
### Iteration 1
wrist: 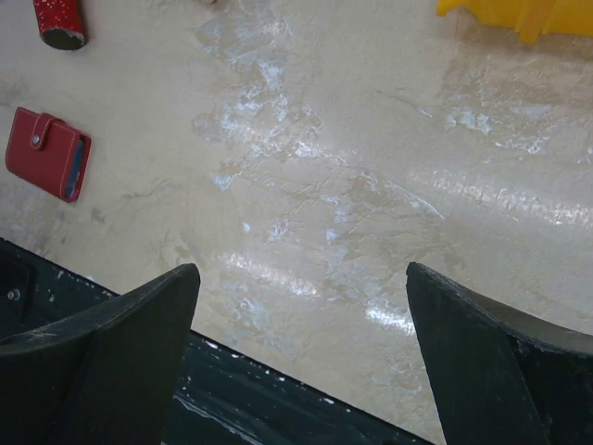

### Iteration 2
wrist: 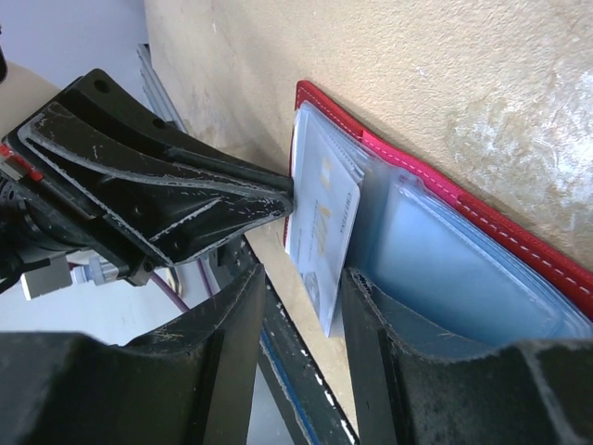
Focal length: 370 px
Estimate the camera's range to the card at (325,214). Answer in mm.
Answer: About 149mm.
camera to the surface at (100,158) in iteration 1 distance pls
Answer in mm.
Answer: About 380mm.
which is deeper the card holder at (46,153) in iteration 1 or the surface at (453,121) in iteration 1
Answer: The card holder at (46,153) in iteration 1.
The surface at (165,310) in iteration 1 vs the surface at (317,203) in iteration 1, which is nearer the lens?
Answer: The surface at (165,310) in iteration 1.
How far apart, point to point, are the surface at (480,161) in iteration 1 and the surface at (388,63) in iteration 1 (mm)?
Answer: About 97mm.
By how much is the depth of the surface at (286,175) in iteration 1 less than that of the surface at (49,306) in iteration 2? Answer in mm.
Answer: 2265mm.
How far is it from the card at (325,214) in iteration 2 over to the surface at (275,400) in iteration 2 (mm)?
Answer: About 238mm.
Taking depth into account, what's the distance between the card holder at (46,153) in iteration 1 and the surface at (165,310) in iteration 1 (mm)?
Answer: About 367mm.
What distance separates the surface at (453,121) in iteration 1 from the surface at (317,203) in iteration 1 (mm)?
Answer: About 114mm.
